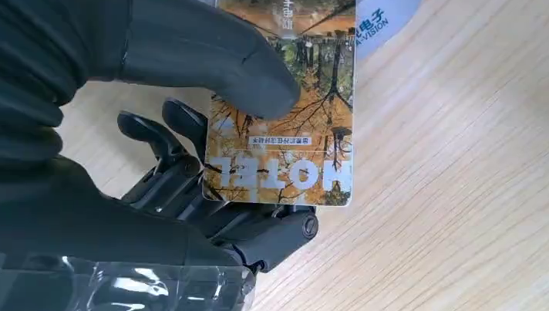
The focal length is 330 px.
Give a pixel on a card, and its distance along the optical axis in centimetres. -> (318, 100), 12.6 centimeters
